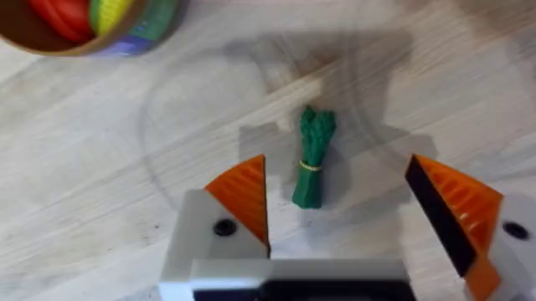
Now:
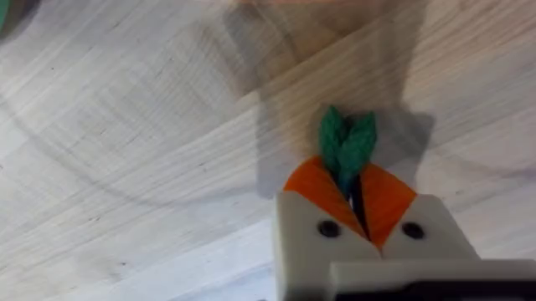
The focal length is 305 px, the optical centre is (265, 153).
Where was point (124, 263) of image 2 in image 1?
[157, 227]
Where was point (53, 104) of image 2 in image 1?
[156, 90]
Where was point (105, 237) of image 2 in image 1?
[152, 197]
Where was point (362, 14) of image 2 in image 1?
[336, 53]
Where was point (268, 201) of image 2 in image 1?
[274, 177]
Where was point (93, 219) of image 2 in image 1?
[149, 180]
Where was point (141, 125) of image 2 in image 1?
[202, 109]
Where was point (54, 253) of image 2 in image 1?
[110, 210]
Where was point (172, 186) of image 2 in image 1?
[211, 156]
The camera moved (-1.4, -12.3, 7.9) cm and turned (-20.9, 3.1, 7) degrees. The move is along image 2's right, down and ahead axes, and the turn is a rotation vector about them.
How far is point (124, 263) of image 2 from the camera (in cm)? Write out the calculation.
In image 1: (157, 227)
Lens distortion: small
With the camera's turn undone = (157, 227) rotated by (20.9, -3.1, -7) degrees = (144, 128)
Disparity in y = 128 − 263 = -135 px
Pixels from centre = 128 − 153 = -25 px
Depth = (focal length × move down − pixels from centre × move ahead) / disparity = (305 × (-12.3) − (-25) × 7.9) / (-135) = (-3751.5 − (-197.5)) / (-135) = -3554 / (-135) = 26.3 cm
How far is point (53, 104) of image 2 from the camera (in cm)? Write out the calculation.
In image 1: (156, 90)
Lens distortion: small
With the camera's turn undone = (156, 90) rotated by (20.9, -3.1, -7) degrees = (103, -26)
Disparity in y = -26 − 104 = -130 px
Pixels from centre = -26 − 153 = -179 px
Depth = (focal length × move down − pixels from centre × move ahead) / disparity = (305 × (-12.3) − (-179) × 7.9) / (-130) = (-3751.5 − (-1414.1)) / (-130) = -2337.4 / (-130) = 18.0 cm
